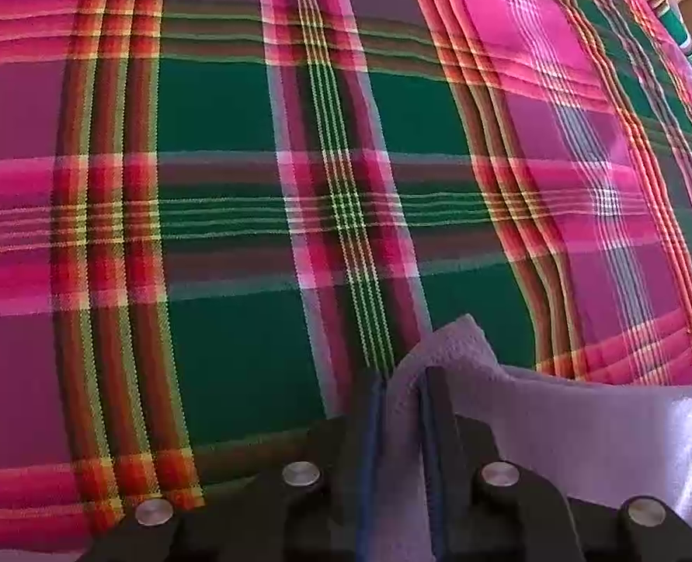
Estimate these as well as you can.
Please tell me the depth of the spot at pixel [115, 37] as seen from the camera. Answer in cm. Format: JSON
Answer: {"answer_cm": 12.9}
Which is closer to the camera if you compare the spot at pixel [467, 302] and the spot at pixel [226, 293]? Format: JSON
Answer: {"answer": "spot at pixel [226, 293]"}
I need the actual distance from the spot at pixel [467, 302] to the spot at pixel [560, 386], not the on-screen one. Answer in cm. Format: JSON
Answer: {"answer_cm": 4.2}
